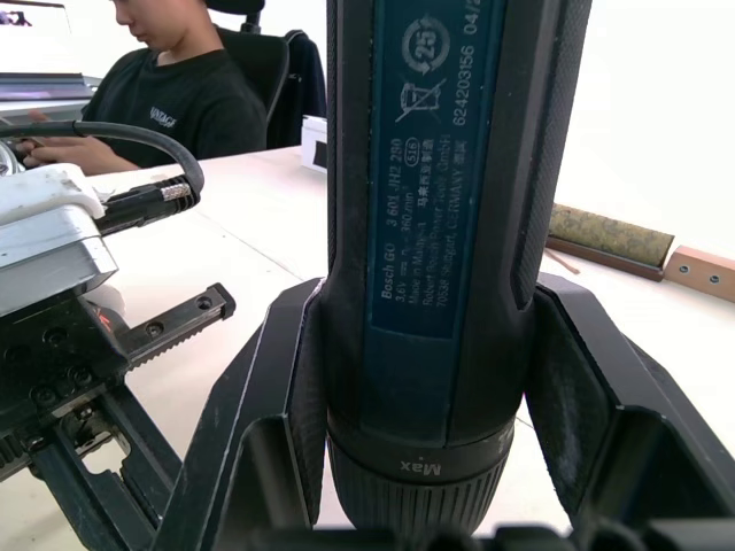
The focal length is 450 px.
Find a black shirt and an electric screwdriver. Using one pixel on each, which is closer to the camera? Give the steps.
Black shirt: at (198, 100), depth ≈ 87.4 cm
Electric screwdriver: at (453, 91), depth ≈ 5.8 cm
Comparison: 5.8 < 87.4
Answer: electric screwdriver
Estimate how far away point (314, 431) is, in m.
0.072
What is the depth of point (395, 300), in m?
0.068
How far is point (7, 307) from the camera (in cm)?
9.9
